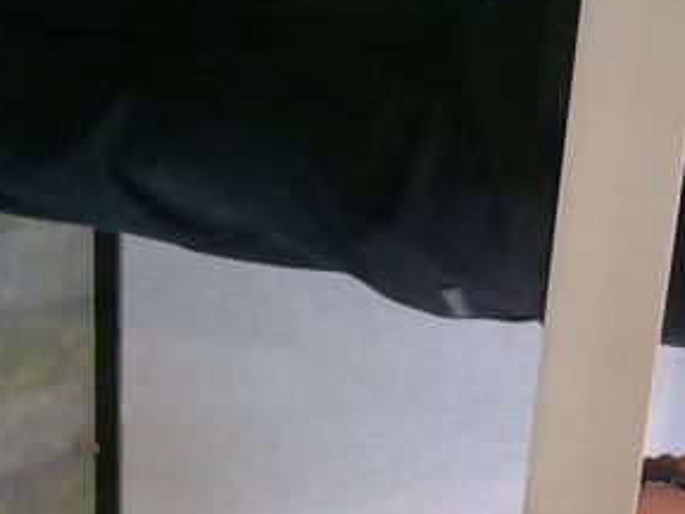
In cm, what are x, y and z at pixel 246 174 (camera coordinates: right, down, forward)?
(-6.8, -5.9, 72.4)

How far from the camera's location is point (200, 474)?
146.4cm

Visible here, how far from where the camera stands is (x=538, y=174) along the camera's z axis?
2.047 feet

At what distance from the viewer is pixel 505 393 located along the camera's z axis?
1277mm

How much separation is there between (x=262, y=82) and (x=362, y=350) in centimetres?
68.6

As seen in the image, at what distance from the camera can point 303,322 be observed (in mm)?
1378

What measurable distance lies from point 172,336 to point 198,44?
76.6cm

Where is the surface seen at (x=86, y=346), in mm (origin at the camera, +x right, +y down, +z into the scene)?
(-377, 137, 1482)

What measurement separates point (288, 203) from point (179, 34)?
168 millimetres

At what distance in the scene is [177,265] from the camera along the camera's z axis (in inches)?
56.97

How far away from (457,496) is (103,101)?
78.9 cm

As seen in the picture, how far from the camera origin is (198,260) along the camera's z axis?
1432 millimetres

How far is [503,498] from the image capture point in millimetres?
1290

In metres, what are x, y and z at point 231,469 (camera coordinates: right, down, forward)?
(-0.164, 0.323, 1.443)

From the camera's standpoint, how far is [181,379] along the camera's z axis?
1461mm

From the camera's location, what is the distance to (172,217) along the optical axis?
78.4 centimetres
